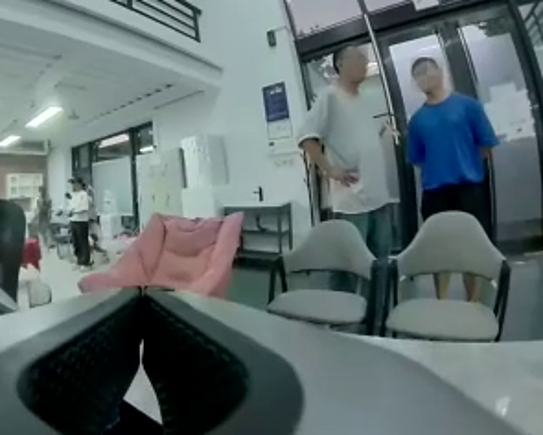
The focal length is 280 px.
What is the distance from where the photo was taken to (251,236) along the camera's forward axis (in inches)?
136.55

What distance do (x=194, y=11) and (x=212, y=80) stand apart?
3.739ft

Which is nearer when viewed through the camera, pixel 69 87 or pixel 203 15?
pixel 69 87

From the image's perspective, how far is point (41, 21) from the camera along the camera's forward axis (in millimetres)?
1216

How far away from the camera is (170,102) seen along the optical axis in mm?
3692

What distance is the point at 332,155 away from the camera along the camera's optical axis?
187.4cm

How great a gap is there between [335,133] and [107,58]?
2.072 meters

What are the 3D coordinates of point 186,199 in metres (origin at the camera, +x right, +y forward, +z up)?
(-1.011, 3.363, 0.194)

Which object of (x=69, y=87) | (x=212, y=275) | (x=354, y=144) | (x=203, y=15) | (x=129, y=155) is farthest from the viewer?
(x=129, y=155)

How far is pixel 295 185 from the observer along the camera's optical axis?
329.2 centimetres

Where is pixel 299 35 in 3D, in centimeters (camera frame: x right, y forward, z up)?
(50.3, 319.7, 217.6)

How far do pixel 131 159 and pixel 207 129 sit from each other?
5.794 ft

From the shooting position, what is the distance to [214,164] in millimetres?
3335

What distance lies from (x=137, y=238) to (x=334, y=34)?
10.223 feet

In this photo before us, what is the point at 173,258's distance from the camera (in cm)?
153.6

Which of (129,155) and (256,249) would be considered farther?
(129,155)

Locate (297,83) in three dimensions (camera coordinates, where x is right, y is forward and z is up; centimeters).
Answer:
(37.2, 309.3, 146.7)

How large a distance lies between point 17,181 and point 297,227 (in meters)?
4.886

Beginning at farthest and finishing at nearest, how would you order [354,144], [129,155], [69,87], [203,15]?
[129,155]
[203,15]
[69,87]
[354,144]

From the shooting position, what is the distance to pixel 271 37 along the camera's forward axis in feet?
9.941

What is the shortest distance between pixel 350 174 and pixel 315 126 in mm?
364

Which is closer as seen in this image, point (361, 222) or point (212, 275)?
point (212, 275)

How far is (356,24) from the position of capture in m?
2.934
